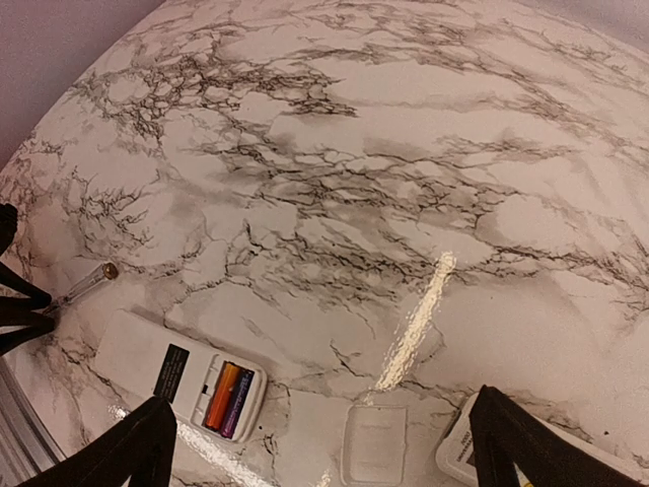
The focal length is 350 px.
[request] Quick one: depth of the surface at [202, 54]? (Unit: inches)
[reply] 15.9 inches
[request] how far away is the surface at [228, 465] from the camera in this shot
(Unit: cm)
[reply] 18.6 centimetres
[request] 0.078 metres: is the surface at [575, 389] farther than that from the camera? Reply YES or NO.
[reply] YES
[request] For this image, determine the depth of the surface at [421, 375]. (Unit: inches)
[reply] 7.5 inches
